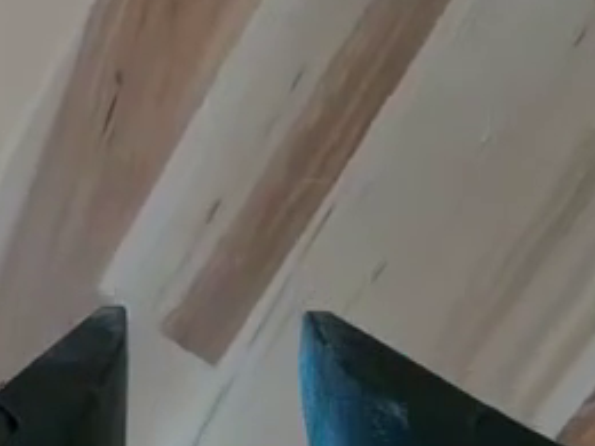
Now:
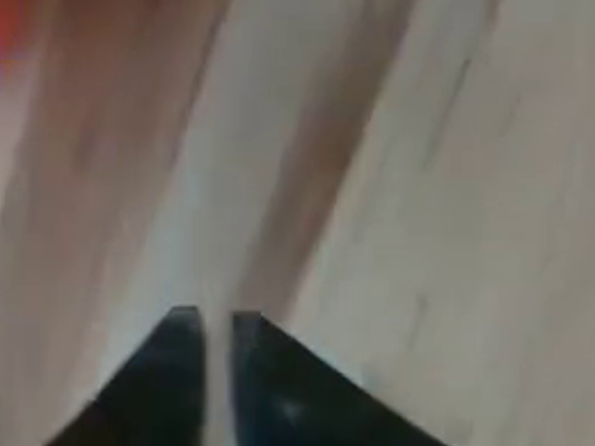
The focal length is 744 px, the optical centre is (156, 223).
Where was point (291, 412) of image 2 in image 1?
on the gripper
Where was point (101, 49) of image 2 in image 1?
out of view
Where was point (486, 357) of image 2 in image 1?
out of view
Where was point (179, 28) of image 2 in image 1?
out of view
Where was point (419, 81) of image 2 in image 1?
out of view
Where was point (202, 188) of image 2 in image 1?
out of view
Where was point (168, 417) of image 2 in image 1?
on the gripper
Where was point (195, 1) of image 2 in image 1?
out of view
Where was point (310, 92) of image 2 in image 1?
out of view
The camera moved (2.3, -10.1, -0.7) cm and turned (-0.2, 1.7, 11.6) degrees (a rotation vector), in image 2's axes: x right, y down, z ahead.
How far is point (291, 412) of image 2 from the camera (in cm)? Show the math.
Same point in image 1: it moves with the camera, so can't triangulate
Estimated depth ≈ 7.3 cm
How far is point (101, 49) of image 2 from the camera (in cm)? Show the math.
Same point in image 1: out of view, so can't triangulate
Estimated depth ≈ 20.1 cm
